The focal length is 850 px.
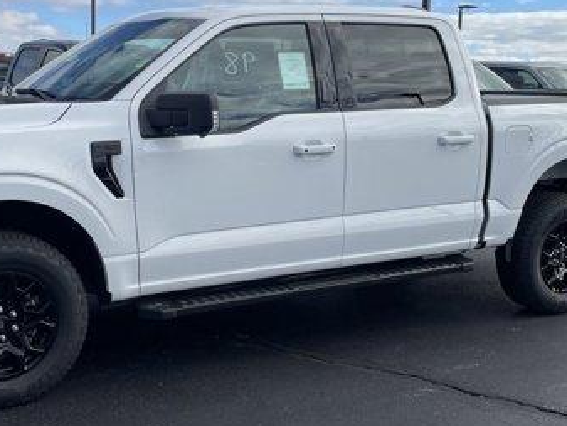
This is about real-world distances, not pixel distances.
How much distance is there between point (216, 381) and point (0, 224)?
1363mm

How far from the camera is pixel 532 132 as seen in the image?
5.51 meters

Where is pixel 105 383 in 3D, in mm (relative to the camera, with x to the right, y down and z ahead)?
(-915, 871, 4345)

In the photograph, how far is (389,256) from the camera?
196 inches

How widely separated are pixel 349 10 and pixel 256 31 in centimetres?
69

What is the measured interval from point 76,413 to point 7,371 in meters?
0.38

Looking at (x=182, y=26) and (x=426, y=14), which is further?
(x=426, y=14)

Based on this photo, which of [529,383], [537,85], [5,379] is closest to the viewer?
[5,379]

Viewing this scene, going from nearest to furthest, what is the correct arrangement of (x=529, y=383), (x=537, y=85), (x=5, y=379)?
(x=5, y=379) < (x=529, y=383) < (x=537, y=85)

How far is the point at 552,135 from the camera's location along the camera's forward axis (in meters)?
5.62

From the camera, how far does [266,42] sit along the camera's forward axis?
4.61 metres

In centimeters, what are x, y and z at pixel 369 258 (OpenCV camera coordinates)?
(48, 26, 489)

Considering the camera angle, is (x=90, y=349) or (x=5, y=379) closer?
(x=5, y=379)

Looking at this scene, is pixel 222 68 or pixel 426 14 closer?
pixel 222 68

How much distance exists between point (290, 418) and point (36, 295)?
4.31ft

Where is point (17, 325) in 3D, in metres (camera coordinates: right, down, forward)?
(-1.24, 0.52, 3.90)

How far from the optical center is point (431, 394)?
4.38m

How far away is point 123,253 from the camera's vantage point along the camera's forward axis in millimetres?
4081

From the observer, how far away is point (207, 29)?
173 inches

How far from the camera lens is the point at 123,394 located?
4.20m

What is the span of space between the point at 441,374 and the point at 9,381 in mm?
2257

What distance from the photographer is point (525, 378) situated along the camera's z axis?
4.68 meters

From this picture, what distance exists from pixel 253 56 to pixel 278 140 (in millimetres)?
495
